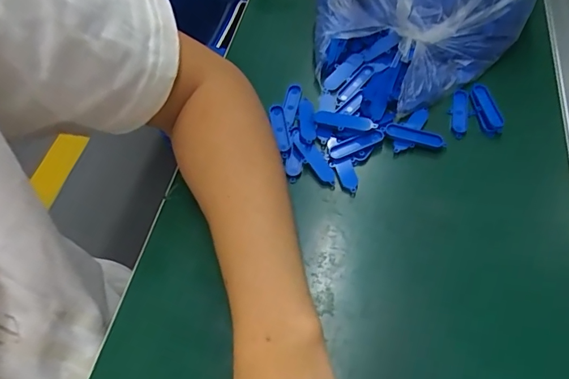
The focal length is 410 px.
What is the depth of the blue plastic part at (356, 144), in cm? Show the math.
Opposite edges: (329, 155), (383, 132)
Actual size ≈ 5.1 cm
Size in the image = √((383 − 329)² + (155 − 132)²) = 59 px
Distance = focal length × actual size / size in the image = 410 × 5.1 / 59 = 35.4 cm
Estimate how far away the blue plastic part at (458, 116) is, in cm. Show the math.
Opposite edges: (459, 89), (459, 138)
Actual size ≈ 4.7 cm
Size in the image = 138 − 89 = 49 px
Distance = focal length × actual size / size in the image = 410 × 4.7 / 49 = 39.3 cm
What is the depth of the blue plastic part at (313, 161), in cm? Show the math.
Opposite edges: (293, 130), (334, 184)
Actual size ≈ 5.9 cm
Size in the image = √((334 − 293)² + (184 − 130)²) = 68 px
Distance = focal length × actual size / size in the image = 410 × 5.9 / 68 = 35.6 cm
